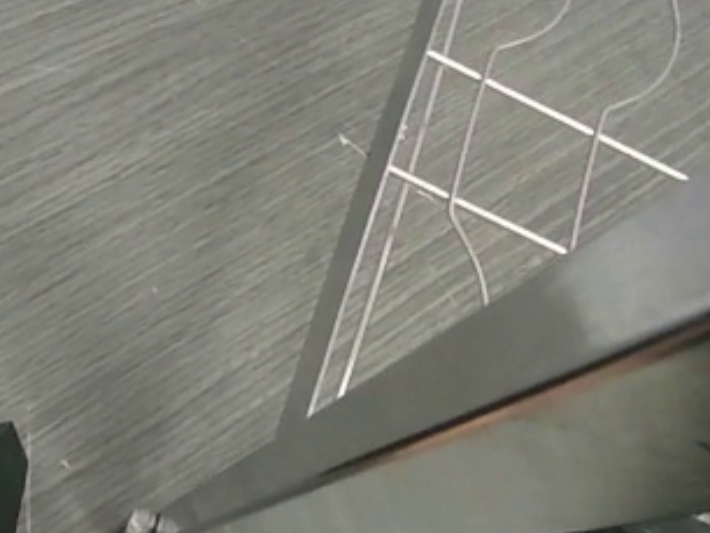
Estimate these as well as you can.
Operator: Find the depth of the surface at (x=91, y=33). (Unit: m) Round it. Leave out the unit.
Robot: 0.29
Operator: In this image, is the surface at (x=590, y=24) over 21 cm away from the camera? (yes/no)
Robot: yes
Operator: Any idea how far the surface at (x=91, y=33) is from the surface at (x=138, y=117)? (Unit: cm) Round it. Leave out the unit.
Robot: 3
